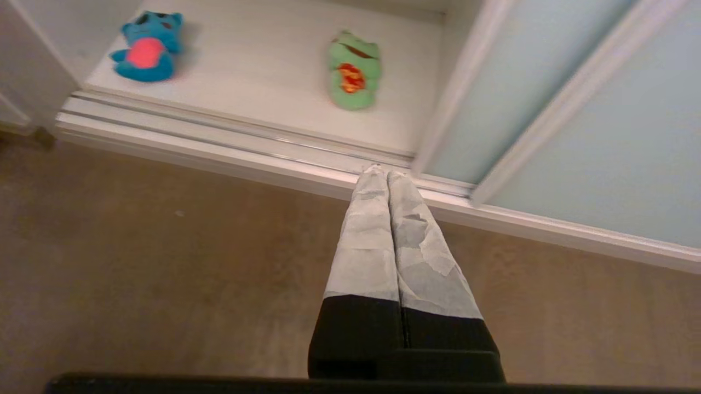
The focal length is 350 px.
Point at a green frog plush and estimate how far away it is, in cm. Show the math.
Pixel: (354, 53)
Opposite edges: (355, 36), (355, 109)
Span in pixels = 109 - 36 = 73 px
Actual span ≈ 16.5 cm
Depth = focal length × actual span / span in pixels = 350 × 16.5 / 73 = 79.1 cm
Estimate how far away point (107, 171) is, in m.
0.761
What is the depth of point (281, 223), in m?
0.752
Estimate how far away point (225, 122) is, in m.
0.758
